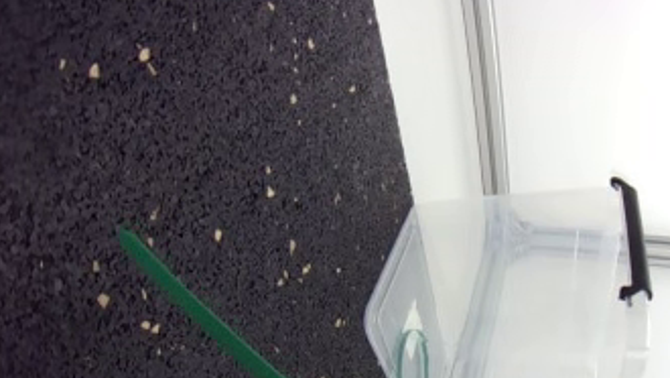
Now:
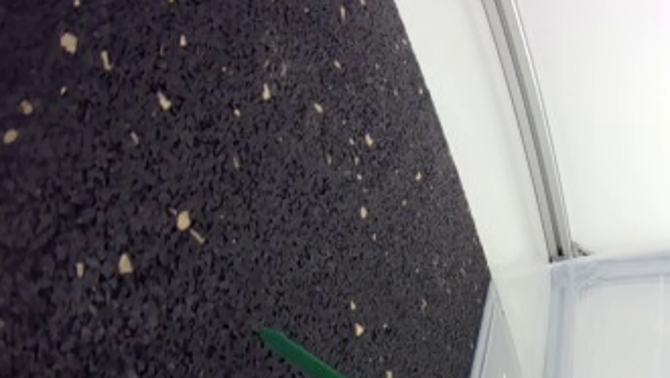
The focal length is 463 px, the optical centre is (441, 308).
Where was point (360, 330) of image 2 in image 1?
[271, 193]
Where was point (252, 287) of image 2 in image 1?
[185, 122]
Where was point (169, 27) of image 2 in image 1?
out of view
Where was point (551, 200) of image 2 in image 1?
[494, 164]
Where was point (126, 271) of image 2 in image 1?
[94, 76]
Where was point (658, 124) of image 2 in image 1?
[609, 107]
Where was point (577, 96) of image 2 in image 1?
[534, 69]
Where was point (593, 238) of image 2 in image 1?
[532, 209]
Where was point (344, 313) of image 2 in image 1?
[259, 173]
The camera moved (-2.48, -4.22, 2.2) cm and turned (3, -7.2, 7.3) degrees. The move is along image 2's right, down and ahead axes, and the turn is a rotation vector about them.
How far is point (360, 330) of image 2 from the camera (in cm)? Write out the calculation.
Match in image 1: (271, 193)
Lens distortion: too large to triangulate
Estimated depth ≈ 18.5 cm
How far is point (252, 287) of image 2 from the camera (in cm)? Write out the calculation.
Match in image 1: (185, 122)
Lens distortion: too large to triangulate
Estimated depth ≈ 13.0 cm
